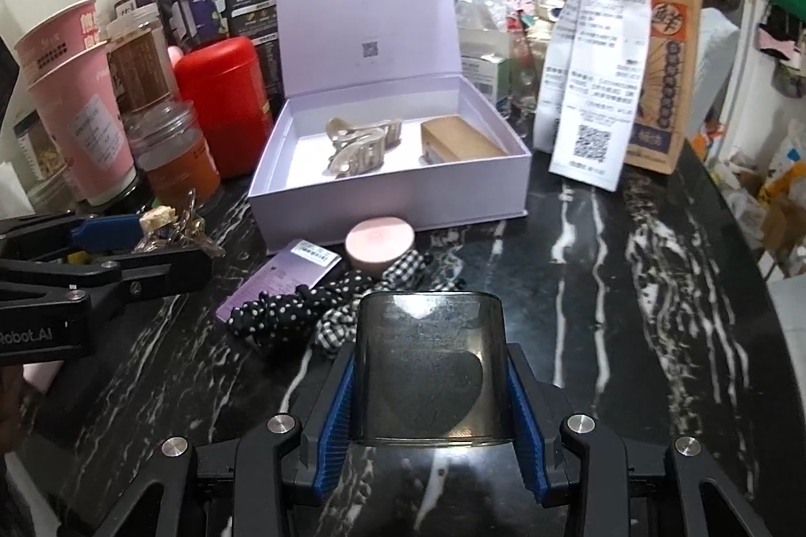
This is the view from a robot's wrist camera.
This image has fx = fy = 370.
### Point to an open lilac gift box.
x=391, y=198

